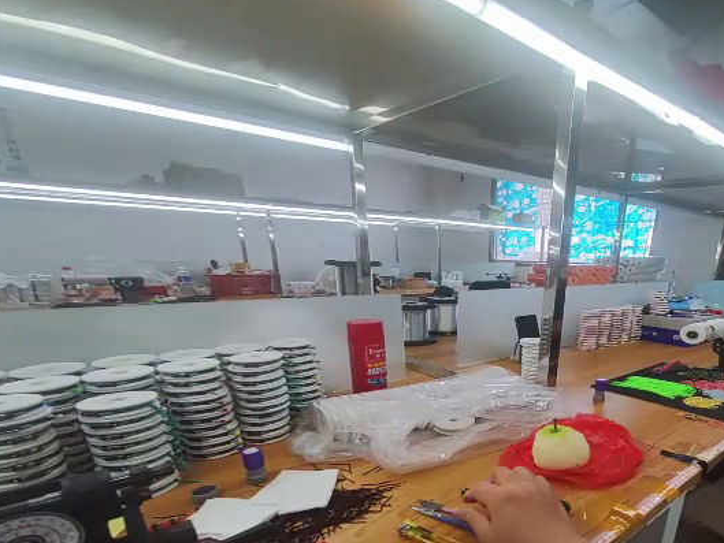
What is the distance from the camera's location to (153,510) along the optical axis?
0.511 meters

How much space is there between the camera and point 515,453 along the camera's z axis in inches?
19.78

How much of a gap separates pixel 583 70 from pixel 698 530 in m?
1.510

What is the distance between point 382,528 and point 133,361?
0.466 metres

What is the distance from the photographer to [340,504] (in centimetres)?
44.9

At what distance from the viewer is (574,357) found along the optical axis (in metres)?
1.386

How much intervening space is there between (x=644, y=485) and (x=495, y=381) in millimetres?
324

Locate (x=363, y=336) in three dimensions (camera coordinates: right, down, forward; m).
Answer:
(0.002, 0.153, 0.812)

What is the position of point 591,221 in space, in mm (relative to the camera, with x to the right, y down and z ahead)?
(2148, -699, 3932)

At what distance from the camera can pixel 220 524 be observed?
0.437 metres

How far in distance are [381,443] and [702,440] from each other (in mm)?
497

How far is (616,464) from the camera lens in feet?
1.431

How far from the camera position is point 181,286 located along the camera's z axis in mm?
3116

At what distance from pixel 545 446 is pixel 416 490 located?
174 mm

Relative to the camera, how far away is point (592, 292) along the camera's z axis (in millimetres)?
1448

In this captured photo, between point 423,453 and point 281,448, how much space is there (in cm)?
20.4

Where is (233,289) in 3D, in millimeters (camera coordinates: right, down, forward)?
(-804, 190, 3314)

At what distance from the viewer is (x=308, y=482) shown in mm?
500
